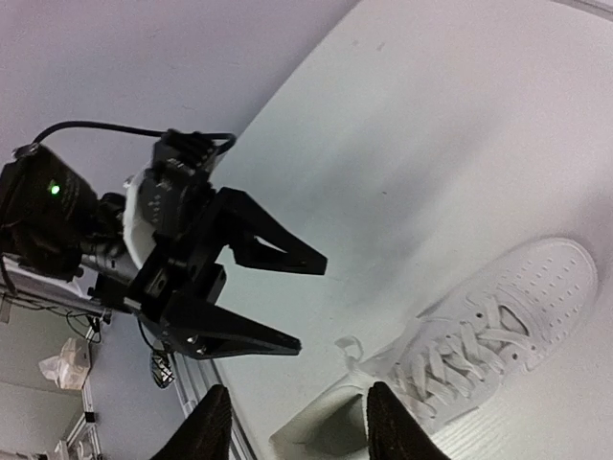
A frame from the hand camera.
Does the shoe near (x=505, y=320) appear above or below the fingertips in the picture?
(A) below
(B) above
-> (B)
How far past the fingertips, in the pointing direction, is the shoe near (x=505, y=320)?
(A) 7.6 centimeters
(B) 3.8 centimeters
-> (A)
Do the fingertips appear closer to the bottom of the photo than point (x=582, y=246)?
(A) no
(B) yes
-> (B)
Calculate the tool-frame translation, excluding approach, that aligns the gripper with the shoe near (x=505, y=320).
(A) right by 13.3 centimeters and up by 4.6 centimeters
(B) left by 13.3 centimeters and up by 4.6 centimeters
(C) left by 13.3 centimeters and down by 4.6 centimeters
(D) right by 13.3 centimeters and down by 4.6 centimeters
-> (D)
